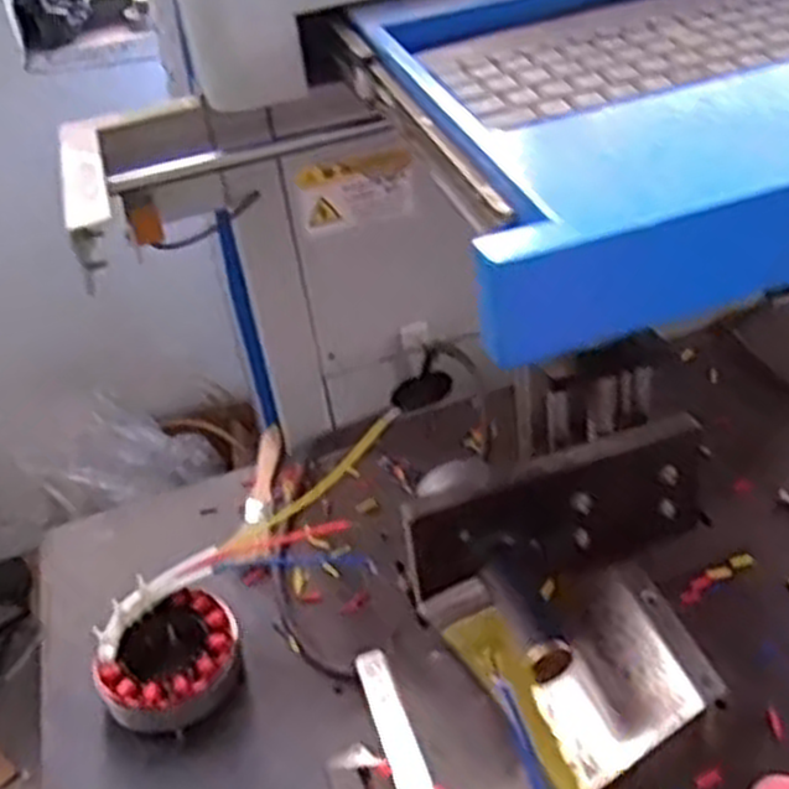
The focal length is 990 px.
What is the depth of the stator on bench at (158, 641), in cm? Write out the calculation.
Opposite edges: (178, 563), (178, 736)
True size ≈ 11.1 cm
Size in the image = 736 - 563 = 173 px
Depth = focal length · true size / size in the image = 990 · 11.1 / 173 = 63.5 cm
